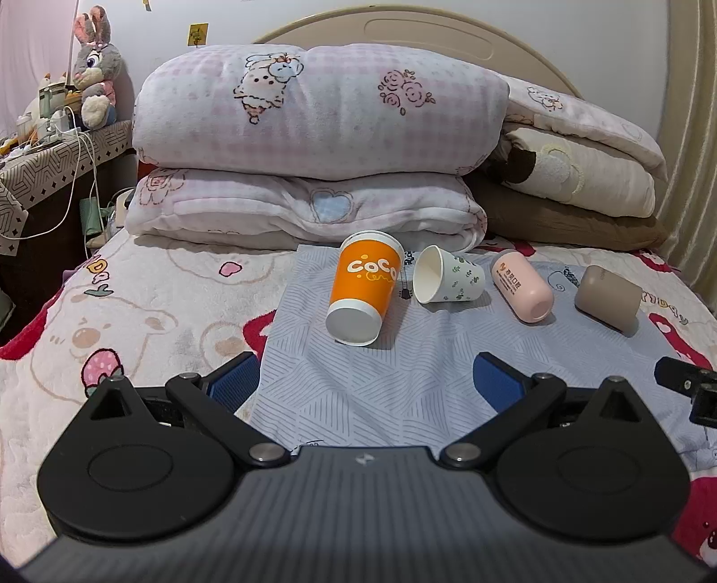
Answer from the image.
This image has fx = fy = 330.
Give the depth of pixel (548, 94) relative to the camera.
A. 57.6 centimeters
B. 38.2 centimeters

A

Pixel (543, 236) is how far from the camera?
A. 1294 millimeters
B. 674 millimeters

B

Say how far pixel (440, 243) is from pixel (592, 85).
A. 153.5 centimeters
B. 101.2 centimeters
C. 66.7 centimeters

B

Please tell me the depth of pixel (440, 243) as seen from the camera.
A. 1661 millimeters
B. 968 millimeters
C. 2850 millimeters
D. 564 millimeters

D

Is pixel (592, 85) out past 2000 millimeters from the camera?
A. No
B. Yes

A

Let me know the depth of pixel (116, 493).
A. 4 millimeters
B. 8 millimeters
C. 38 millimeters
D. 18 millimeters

C

